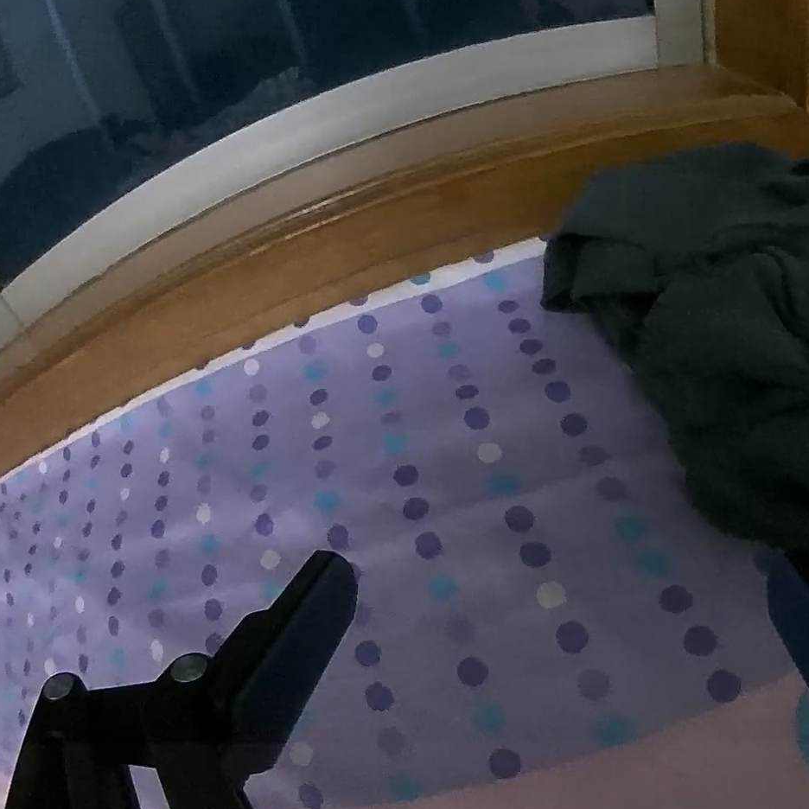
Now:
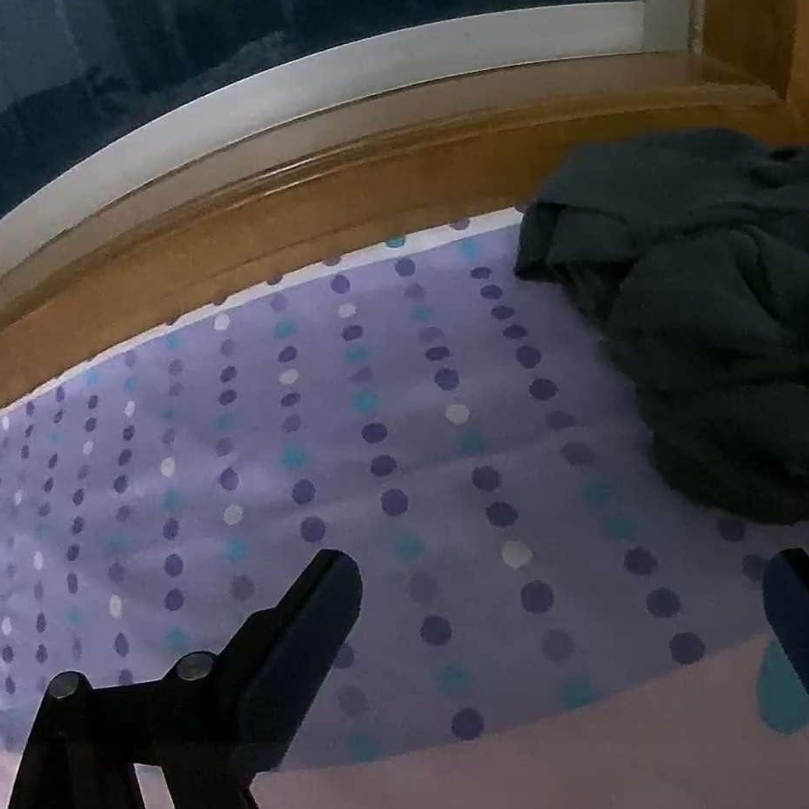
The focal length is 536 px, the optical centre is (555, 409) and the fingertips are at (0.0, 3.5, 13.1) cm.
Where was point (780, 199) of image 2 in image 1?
[803, 216]
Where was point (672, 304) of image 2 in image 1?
[699, 334]
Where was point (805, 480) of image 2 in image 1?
out of view
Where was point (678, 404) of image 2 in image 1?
[709, 438]
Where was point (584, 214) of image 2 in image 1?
[606, 244]
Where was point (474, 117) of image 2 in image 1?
[492, 147]
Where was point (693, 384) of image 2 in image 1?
[723, 416]
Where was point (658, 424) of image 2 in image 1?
[690, 460]
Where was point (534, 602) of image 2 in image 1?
[570, 643]
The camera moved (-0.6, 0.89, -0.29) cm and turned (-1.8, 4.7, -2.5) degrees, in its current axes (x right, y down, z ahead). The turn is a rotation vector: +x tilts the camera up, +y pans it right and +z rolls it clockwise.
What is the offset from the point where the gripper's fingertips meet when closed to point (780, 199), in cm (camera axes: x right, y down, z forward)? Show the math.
Same point in image 1: (803, 216)
Lens distortion: too large to triangulate
Estimated depth ≈ 21.1 cm
Right of the camera ≈ 10.0 cm
Down from the camera ≈ -9.4 cm
Offset = (right, down, depth) - fingertips = (10.0, -9.4, 21.1) - (0.0, 3.5, 13.1) = (10.0, -12.9, 8.0) cm
Is that point where the fingertips would close? no
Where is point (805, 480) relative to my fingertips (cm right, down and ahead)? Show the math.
Same point in image 1: out of view, so can't triangulate
Estimated depth ≈ 19.4 cm
Right of the camera ≈ 9.8 cm
Down from the camera ≈ 2.8 cm
Offset = (right, down, depth) - fingertips = (9.8, 2.8, 19.4) - (0.0, 3.5, 13.1) = (9.8, -0.7, 6.3) cm
Is that point where the fingertips would close? no
